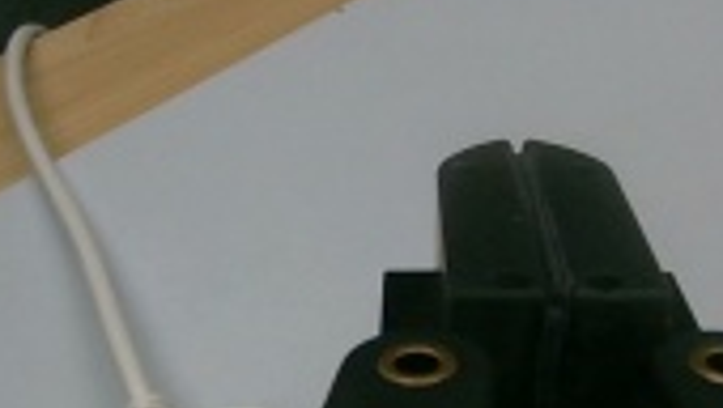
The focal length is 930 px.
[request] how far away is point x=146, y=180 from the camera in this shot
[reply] 34.1 centimetres.
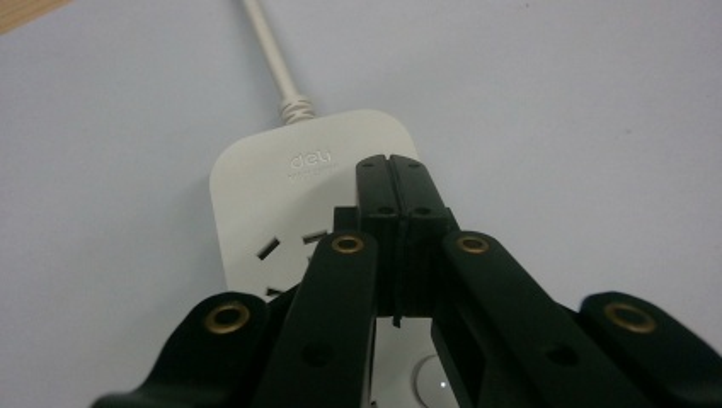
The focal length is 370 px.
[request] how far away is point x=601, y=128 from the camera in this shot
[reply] 16.3 centimetres.
